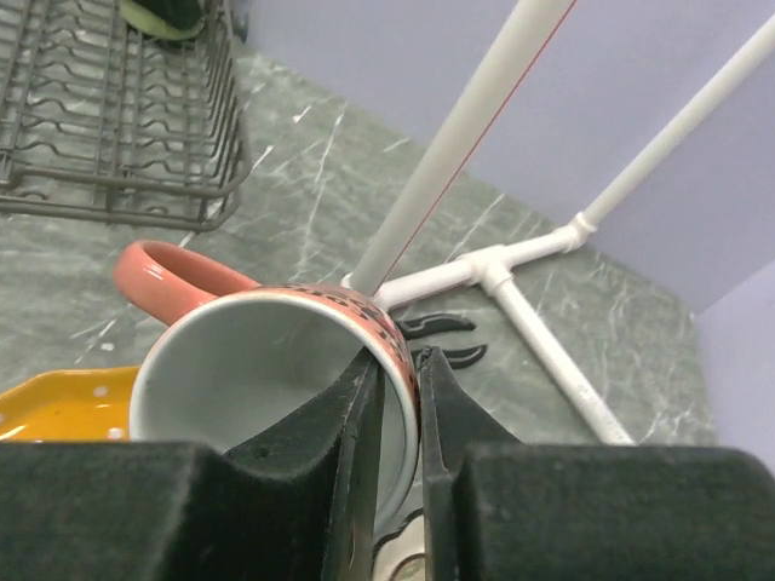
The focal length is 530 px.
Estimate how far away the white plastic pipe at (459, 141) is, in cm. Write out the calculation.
Real size ≈ 2.4 cm
Opposite edges: (440, 128), (473, 150)
Apparent size = √((473 − 440)² + (150 − 128)²) = 40 px
Distance = focal length × real size ÷ apparent size = 530 × 2.4 ÷ 40 = 31.8 cm
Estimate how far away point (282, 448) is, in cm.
7.5
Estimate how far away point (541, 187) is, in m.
0.708
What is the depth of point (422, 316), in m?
0.505
